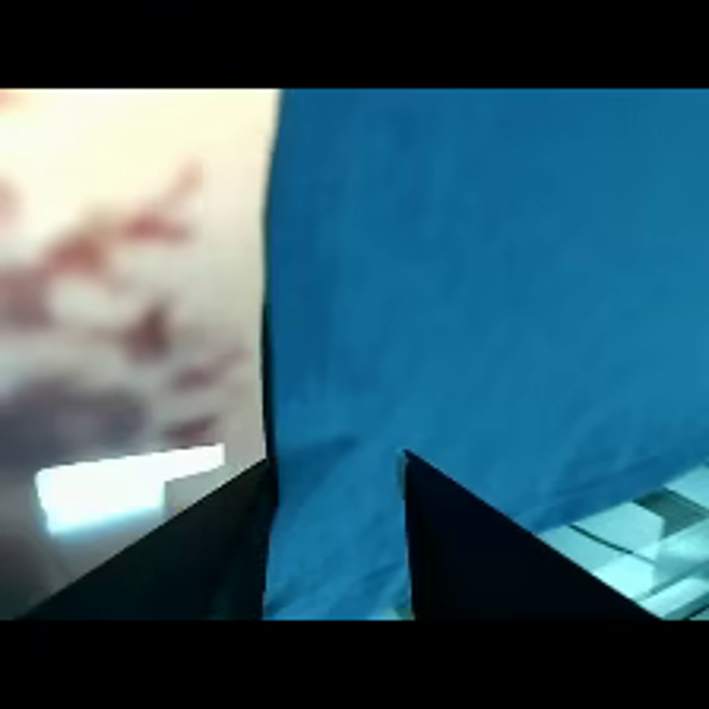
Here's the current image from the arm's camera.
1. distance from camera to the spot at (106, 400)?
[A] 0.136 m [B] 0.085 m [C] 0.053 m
A
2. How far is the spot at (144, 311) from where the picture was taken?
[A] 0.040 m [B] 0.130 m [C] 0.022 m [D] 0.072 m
B
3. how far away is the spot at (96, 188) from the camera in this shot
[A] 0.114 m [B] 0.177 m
A
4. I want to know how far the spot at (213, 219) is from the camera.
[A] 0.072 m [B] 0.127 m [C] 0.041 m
B
